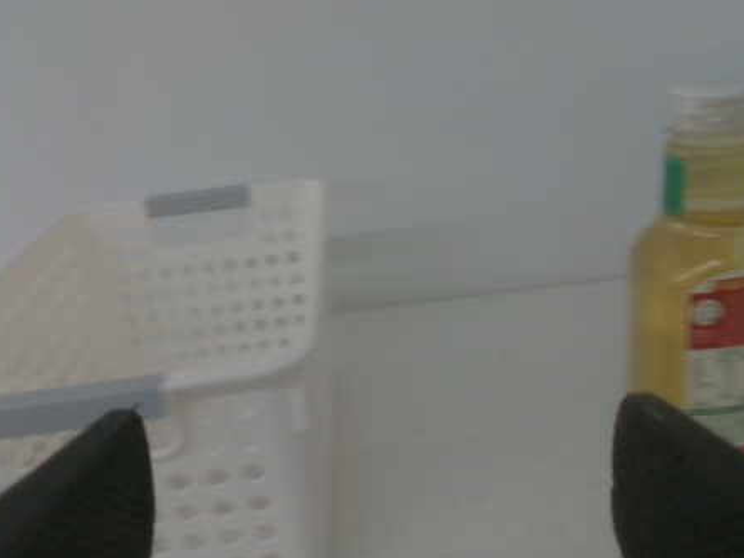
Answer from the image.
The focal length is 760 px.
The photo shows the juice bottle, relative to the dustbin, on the right.
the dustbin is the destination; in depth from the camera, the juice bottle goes farther
